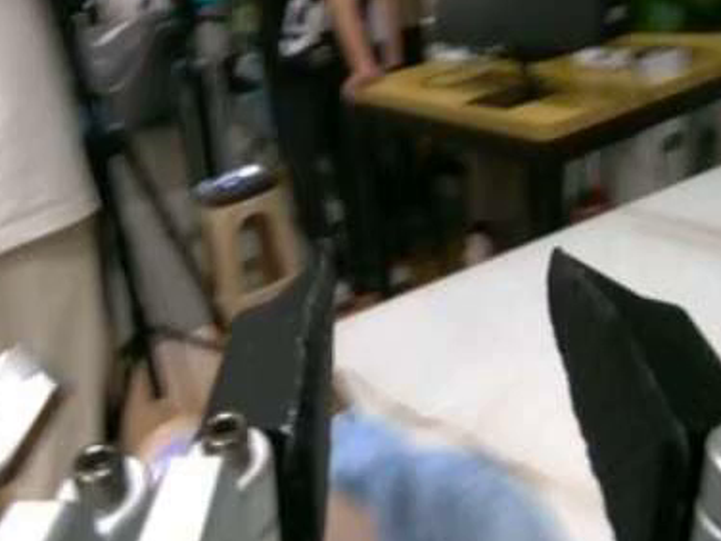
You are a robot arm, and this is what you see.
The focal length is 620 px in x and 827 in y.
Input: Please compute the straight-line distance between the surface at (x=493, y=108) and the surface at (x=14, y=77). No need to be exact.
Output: 101cm
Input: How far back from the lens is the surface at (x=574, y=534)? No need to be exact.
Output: 38cm
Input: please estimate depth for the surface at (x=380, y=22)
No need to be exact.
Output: 265cm
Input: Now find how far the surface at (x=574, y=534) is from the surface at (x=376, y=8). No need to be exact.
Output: 247cm
